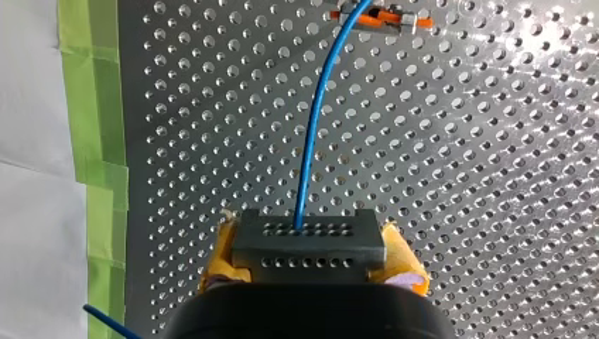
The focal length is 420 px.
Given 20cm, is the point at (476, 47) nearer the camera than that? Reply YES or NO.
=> NO.
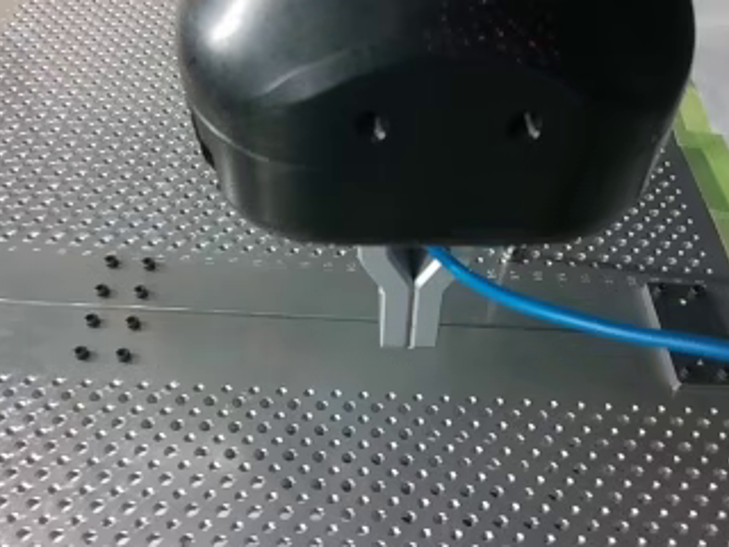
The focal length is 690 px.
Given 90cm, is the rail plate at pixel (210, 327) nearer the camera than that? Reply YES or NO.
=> YES.
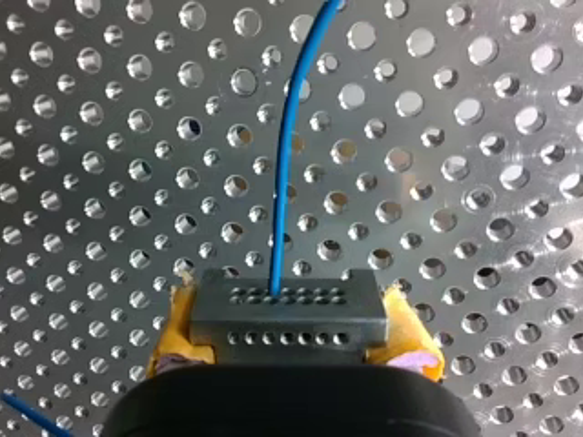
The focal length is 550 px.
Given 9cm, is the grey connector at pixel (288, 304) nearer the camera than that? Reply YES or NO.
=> NO.
